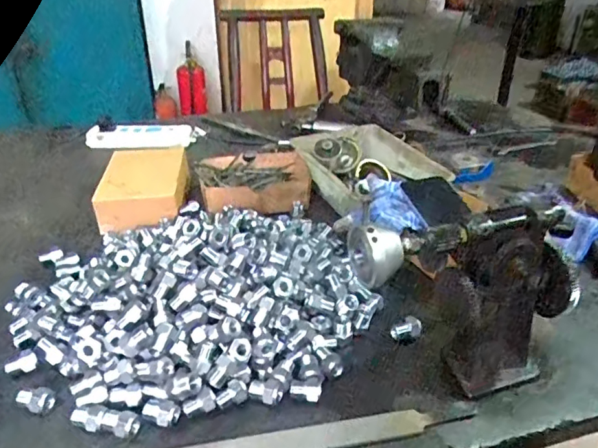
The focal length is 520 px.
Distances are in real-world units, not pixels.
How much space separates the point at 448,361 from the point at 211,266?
0.855 ft

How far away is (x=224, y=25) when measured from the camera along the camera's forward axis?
194.7 centimetres

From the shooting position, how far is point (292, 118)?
1.132 meters

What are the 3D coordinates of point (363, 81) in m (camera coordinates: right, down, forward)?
(0.150, -0.333, 1.208)

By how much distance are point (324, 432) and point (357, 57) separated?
94.4cm

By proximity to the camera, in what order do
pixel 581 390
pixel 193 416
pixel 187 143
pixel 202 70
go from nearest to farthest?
pixel 193 416 → pixel 581 390 → pixel 187 143 → pixel 202 70

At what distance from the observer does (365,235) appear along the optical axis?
40.1 cm

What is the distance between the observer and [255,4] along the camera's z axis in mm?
2213

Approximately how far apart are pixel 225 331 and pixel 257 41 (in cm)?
163.2

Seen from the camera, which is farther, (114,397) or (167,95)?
(167,95)

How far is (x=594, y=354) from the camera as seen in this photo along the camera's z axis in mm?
548

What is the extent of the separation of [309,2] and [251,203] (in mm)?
1673

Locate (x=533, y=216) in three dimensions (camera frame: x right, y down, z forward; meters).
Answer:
(0.204, -0.006, 0.450)

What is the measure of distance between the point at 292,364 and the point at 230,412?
7.4 centimetres

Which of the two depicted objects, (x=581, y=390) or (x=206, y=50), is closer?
(x=581, y=390)

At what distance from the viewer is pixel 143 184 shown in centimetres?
79.3

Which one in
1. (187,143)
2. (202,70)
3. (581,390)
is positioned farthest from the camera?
(202,70)

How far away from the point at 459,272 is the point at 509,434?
0.495ft

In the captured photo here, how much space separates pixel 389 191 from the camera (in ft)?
2.355

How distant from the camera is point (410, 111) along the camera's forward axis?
1.156 meters

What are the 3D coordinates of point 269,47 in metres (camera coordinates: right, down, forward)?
(-0.111, -0.662, 1.941)

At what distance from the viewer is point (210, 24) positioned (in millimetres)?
2332

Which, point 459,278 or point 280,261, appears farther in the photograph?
point 280,261
